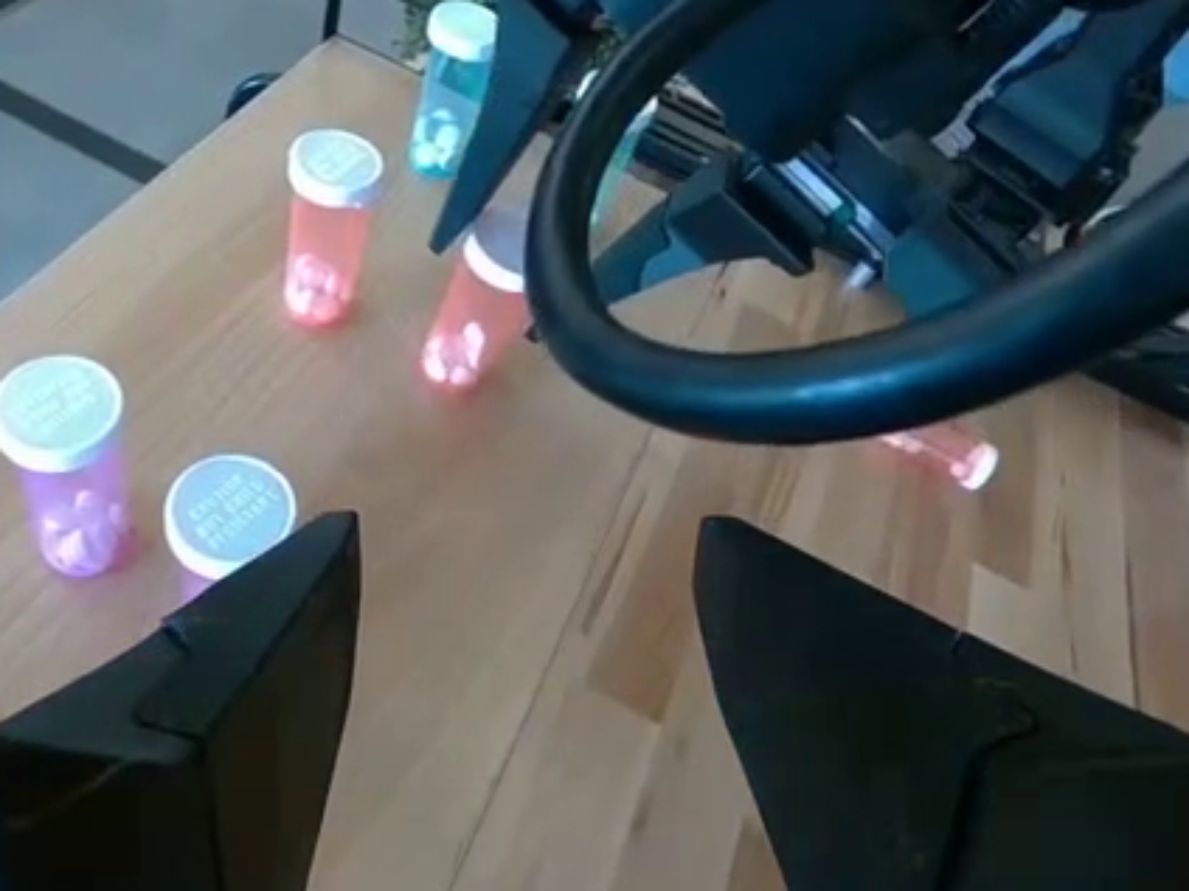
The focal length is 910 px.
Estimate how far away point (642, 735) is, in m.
0.393
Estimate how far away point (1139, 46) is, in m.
0.476
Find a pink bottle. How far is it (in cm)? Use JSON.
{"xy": [333, 158], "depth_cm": 26.1}
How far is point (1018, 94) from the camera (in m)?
0.518
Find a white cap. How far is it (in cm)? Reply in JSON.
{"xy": [57, 397], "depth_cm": 19.3}
